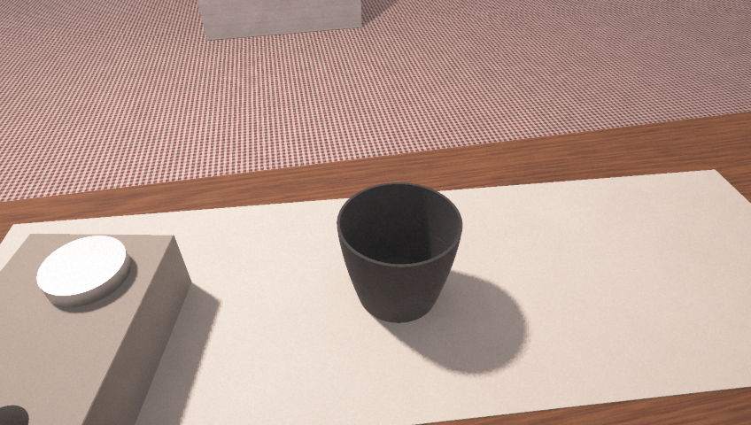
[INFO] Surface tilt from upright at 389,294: 9°
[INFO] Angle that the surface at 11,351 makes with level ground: 0°
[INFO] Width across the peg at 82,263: 5 centimetres
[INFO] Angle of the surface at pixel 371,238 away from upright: 11°
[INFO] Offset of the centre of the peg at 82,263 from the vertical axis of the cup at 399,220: 20 centimetres
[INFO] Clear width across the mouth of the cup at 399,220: 8 centimetres
